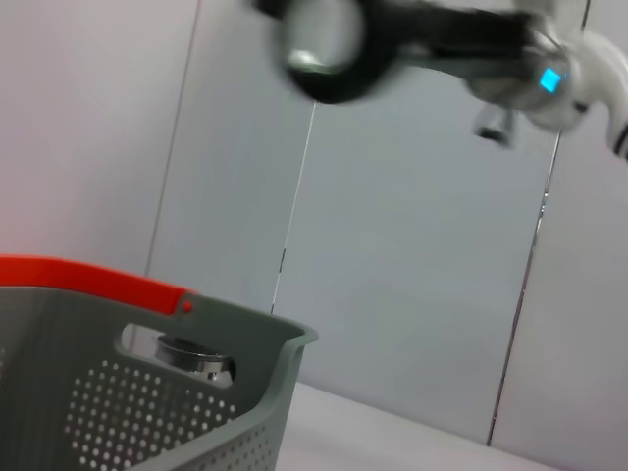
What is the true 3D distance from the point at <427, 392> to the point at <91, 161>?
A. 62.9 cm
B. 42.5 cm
A
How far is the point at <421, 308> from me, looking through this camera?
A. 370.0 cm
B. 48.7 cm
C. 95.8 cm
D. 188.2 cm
C
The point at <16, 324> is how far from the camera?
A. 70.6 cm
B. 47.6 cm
B
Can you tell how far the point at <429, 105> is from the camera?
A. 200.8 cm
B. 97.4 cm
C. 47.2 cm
B
